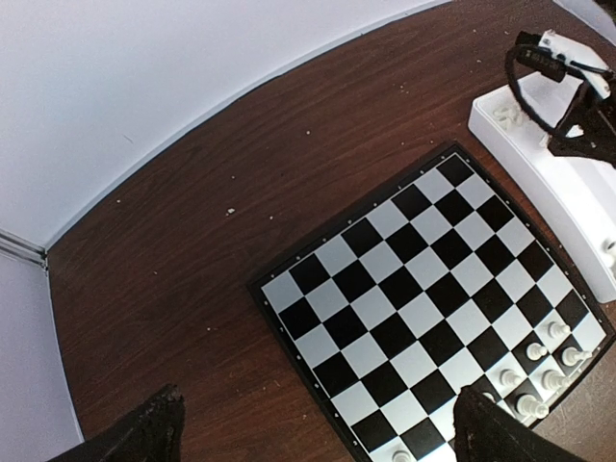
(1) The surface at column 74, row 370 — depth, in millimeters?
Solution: 357 mm.
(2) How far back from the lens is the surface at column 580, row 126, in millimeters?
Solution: 210 mm.
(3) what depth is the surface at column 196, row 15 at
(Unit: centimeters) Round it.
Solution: 34 cm.
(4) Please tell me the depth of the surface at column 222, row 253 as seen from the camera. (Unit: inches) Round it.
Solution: 14 in.
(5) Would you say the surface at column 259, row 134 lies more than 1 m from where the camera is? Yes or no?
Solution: No.
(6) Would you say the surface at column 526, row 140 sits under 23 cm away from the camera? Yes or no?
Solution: No.
